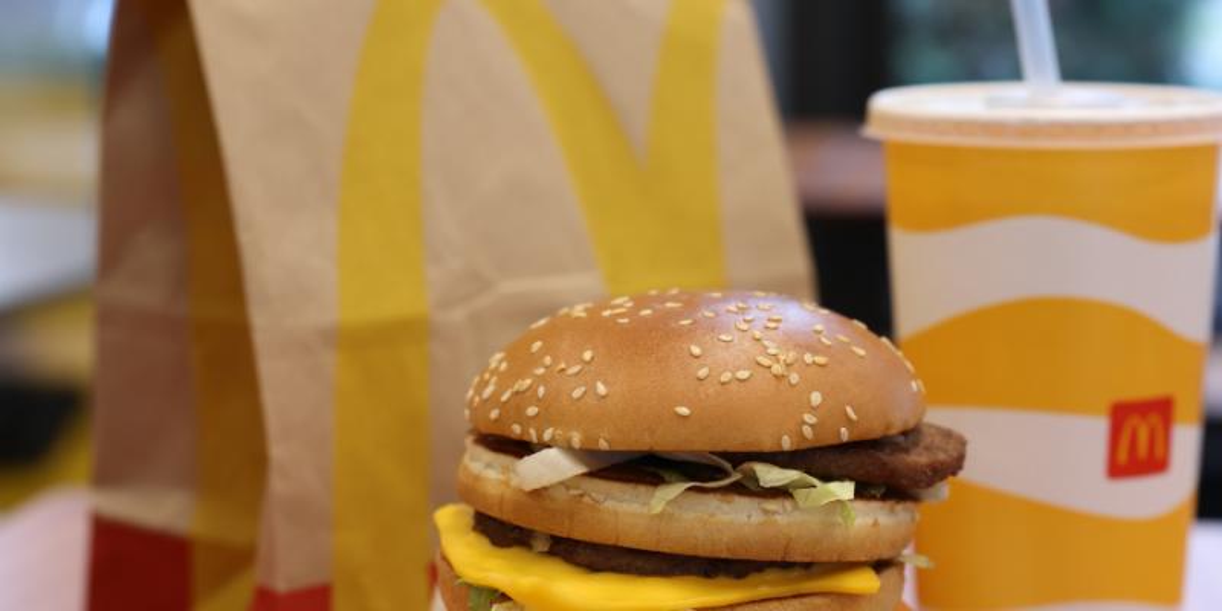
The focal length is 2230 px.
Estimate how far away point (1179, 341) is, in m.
0.532
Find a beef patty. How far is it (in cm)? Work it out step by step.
Position in the image: (842, 460)
Edge pixels: (484, 446), (961, 460)
Apparent size = √((961 - 484)² + (460 - 446)²) = 477 px
Physical size ≈ 9.8 cm
Depth = focal length · physical size / apparent size = 2230 · 9.8 / 477 = 45.8 cm
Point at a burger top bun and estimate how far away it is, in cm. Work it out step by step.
Position in the image: (695, 376)
Edge pixels: (471, 385), (911, 376)
Apparent size = √((911 - 471)² + (385 - 376)²) = 440 px
Physical size ≈ 8.9 cm
Depth = focal length · physical size / apparent size = 2230 · 8.9 / 440 = 45.1 cm
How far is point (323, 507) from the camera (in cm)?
50.0
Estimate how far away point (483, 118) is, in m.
0.524
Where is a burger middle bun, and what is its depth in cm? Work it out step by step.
Position in the image: (683, 517)
Edge pixels: (459, 494), (908, 539)
Apparent size = √((908 - 459)² + (539 - 494)²) = 451 px
Physical size ≈ 9.0 cm
Depth = focal length · physical size / apparent size = 2230 · 9.0 / 451 = 44.5 cm
